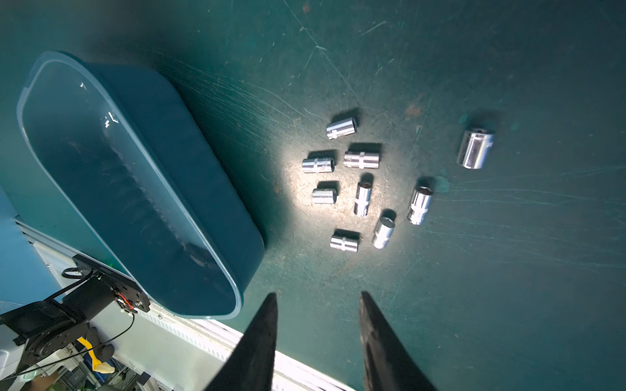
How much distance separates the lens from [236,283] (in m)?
0.18

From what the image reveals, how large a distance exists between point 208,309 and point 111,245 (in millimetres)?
121

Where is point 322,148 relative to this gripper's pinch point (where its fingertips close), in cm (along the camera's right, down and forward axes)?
(0.9, -8.1, 8.3)

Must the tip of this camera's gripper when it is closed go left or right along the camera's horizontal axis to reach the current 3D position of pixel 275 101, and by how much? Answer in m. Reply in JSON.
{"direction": "left", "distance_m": 0.030}

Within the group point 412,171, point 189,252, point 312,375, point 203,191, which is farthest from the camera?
point 312,375

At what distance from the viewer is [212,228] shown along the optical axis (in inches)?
7.06

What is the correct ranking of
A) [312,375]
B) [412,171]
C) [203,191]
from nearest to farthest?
1. [412,171]
2. [203,191]
3. [312,375]

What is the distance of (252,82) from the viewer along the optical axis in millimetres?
175

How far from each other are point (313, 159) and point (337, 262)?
4.17 inches

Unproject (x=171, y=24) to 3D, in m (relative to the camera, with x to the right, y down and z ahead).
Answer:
(-0.114, -0.124, 0.178)

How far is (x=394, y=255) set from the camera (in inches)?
7.77

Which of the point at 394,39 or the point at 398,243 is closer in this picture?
the point at 394,39

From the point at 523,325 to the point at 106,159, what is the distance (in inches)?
17.07

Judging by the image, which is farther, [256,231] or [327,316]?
[327,316]

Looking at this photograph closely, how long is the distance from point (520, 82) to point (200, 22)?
219mm

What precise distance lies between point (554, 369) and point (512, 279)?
3.97 inches

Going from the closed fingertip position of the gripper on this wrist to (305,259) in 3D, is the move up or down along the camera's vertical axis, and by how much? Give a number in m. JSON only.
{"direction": "down", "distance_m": 0.020}

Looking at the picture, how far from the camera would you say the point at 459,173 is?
0.15 meters

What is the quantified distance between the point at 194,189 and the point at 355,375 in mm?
310

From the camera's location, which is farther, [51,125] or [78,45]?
[78,45]

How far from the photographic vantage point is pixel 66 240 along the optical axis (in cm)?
45.7

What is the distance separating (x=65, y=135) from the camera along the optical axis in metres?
0.21

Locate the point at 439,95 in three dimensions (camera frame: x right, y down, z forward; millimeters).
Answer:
(80, -54, 137)

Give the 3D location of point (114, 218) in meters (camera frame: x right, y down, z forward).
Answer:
(-0.217, 0.031, 0.241)

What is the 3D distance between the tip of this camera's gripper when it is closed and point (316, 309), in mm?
193

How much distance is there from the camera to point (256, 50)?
164mm

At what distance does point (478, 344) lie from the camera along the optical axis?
0.21 m
